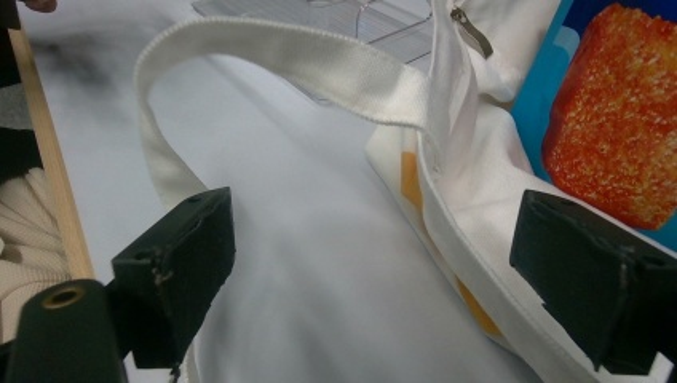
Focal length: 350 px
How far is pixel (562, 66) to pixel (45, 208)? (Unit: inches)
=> 14.3 in.
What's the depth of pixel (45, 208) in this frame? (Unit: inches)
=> 10.5 in.
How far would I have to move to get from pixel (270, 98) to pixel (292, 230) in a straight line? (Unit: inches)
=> 5.3 in.
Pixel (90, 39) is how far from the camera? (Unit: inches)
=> 14.0 in.
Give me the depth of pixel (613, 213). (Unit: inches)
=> 6.3 in.
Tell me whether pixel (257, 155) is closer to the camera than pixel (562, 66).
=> No.
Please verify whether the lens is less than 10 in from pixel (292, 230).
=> Yes.
